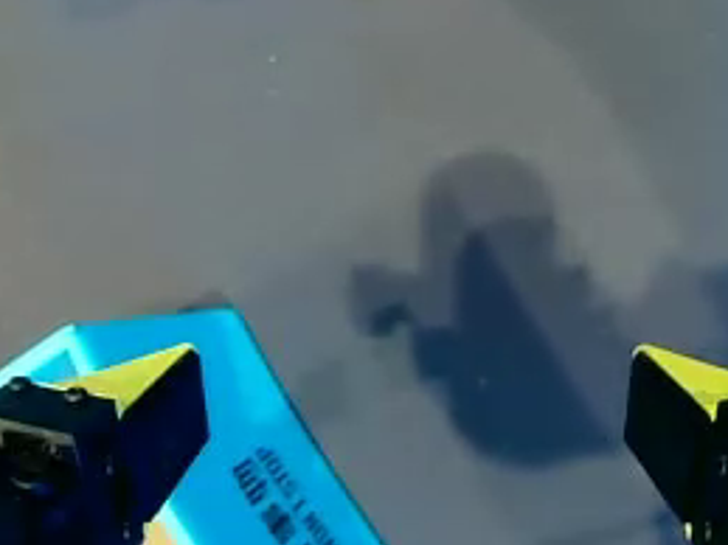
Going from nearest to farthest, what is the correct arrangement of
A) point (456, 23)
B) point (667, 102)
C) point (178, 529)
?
point (178, 529), point (667, 102), point (456, 23)

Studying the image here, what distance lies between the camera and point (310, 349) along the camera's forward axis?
0.340 m

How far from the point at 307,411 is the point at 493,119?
19.7 cm

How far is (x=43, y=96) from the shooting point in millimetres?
389

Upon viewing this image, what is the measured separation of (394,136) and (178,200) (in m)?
0.142

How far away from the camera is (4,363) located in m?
0.402

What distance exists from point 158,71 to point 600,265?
0.299 meters

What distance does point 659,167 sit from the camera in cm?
29.2

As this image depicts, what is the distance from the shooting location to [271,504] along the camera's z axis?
267 mm

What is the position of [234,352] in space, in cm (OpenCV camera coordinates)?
(-7.1, 4.6, 32.4)

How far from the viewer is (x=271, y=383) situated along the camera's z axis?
33.7 centimetres

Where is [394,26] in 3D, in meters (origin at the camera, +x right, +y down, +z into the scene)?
(0.017, -0.142, 0.324)

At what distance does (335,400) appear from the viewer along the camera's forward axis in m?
0.338

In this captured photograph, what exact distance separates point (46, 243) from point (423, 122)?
280 millimetres

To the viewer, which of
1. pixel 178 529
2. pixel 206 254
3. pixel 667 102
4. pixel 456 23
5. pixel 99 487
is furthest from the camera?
pixel 206 254

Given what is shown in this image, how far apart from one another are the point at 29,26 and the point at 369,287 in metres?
0.342

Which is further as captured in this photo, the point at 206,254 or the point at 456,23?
the point at 206,254

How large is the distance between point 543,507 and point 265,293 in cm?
20.1

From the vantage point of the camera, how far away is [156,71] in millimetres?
364

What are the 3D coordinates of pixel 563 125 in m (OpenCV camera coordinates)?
(0.109, -0.078, 0.304)

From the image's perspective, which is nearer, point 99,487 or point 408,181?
point 99,487

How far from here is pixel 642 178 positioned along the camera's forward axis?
0.966ft
